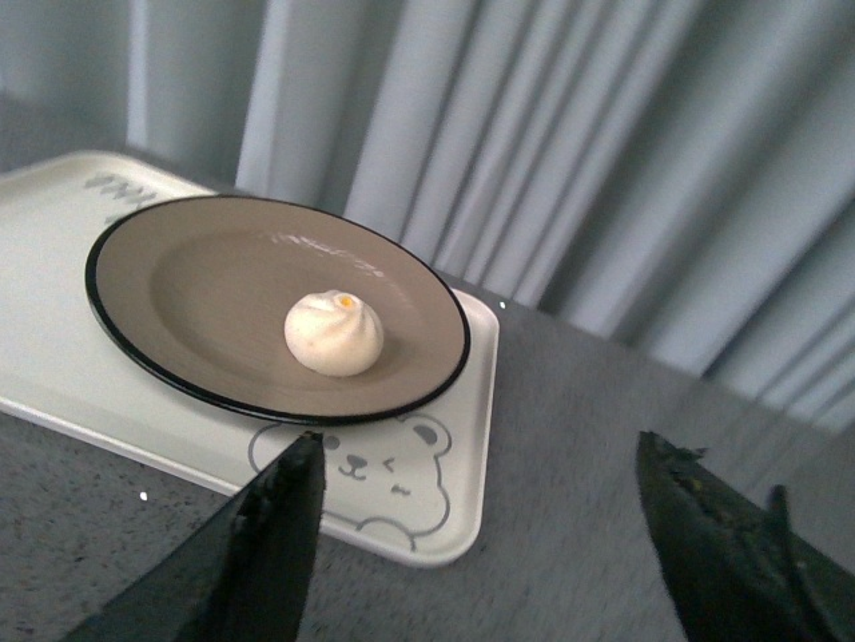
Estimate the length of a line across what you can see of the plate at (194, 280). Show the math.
Actual size ≈ 23.1 cm
Edge pixels: (85, 266), (467, 354)
Size in the image = √((467 − 85)² + (354 − 266)²) = 392 px
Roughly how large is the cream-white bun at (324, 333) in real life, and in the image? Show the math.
Actual size ≈ 6.1 cm
Edge pixels: (285, 333), (382, 333)
Size in the image = 382 − 285 = 97 px
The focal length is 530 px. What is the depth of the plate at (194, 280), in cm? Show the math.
Distance from the camera = focal length × actual size ÷ size in the image = 530 × 23.1 ÷ 392 = 31.2 cm
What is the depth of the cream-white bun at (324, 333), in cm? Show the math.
Distance from the camera = focal length × actual size ÷ size in the image = 530 × 6.1 ÷ 97 = 33.3 cm
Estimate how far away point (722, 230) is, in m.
0.485
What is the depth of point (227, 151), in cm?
52.0
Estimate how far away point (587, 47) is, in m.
0.400
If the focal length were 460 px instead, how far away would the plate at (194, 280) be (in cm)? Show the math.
Distance from the camera = focal length × actual size ÷ size in the image = 460 × 23.1 ÷ 392 = 27.1 cm
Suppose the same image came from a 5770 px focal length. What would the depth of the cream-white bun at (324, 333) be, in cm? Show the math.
Distance from the camera = focal length × actual size ÷ size in the image = 5770 × 6.1 ÷ 97 = 362.9 cm
